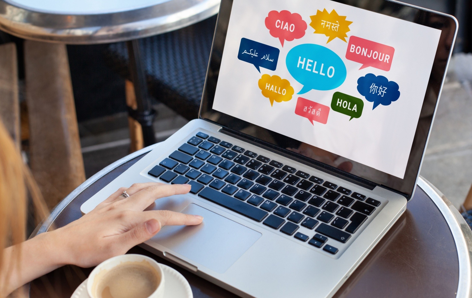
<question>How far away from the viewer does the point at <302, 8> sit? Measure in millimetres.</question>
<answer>I'd say 820 millimetres.</answer>
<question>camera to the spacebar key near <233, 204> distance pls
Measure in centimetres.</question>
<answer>Its depth is about 79.4 centimetres.</answer>
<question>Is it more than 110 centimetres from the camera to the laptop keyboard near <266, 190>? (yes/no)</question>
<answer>No.</answer>
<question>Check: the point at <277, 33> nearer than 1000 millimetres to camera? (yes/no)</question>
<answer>Yes.</answer>
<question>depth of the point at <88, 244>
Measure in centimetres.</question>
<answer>Roughly 73.3 centimetres from the viewpoint.</answer>
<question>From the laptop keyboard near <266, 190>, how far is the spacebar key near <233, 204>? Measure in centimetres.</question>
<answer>Around 4.5 centimetres.</answer>
